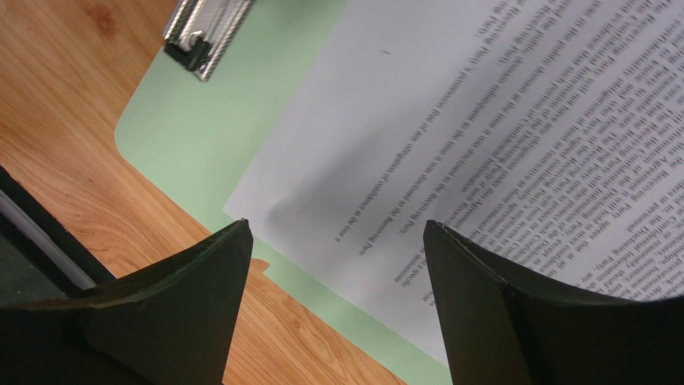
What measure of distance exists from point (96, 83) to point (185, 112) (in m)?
0.051

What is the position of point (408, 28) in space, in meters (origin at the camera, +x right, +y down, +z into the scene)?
(0.030, -0.069, 0.144)

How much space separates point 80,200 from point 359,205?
0.164 metres

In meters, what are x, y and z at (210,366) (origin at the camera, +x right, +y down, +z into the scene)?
(-0.039, 0.054, 0.105)

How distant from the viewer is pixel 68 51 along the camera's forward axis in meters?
0.175

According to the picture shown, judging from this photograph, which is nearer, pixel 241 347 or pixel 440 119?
pixel 440 119

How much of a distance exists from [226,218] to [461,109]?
0.426ft

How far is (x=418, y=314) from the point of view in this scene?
0.182 metres

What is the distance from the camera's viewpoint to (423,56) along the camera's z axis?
5.76 inches

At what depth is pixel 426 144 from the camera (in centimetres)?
15.6

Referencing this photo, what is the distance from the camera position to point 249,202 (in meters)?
0.181

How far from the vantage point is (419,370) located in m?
0.191

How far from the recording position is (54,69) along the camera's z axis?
0.179 metres

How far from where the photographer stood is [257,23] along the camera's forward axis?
0.154m

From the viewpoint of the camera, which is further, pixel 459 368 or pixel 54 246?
pixel 54 246

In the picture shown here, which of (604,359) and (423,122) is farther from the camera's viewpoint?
(423,122)

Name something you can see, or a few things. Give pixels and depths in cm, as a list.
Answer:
- files [481, 121]: 14.9 cm

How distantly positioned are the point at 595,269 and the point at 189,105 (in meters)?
0.210
